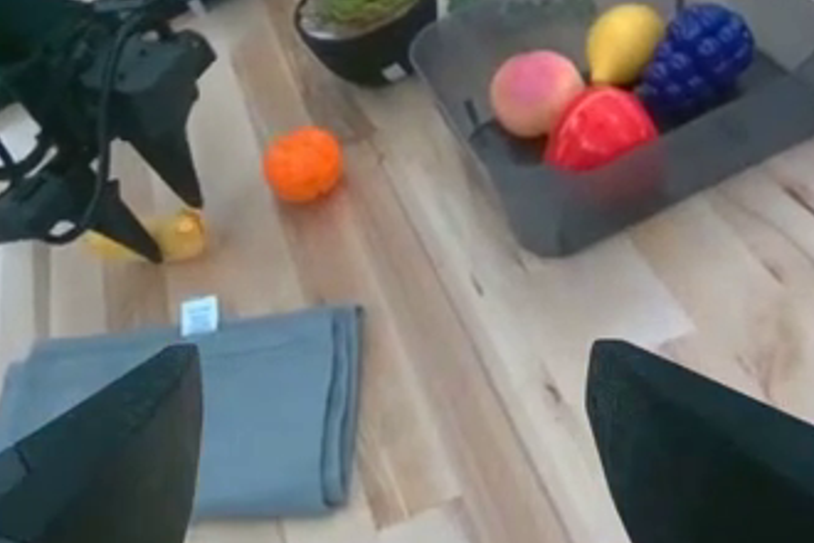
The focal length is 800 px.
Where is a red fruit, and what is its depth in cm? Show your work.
Pixel: (605, 127)
Edge pixels: (546, 151), (639, 105)
Size in the image = sqrt((639 - 546)**2 + (151 - 105)**2) = 104 px
True size ~ 5.1 cm
Distance from the camera = focal length * true size / size in the image = 800 * 5.1 / 104 = 39.2 cm
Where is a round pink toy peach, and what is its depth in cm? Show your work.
Pixel: (534, 90)
Edge pixels: (504, 124), (560, 55)
Size in the image = sqrt((560 - 504)**2 + (124 - 55)**2) = 89 px
True size ~ 5.1 cm
Distance from the camera = focal length * true size / size in the image = 800 * 5.1 / 89 = 45.8 cm
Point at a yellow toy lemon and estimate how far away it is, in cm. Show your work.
Pixel: (627, 30)
Edge pixels: (588, 44), (657, 44)
Size in the image = 657 - 588 = 69 px
True size ~ 3.8 cm
Distance from the camera = focal length * true size / size in the image = 800 * 3.8 / 69 = 44.1 cm
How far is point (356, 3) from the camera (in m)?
0.53
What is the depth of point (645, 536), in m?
0.09
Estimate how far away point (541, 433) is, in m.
0.37
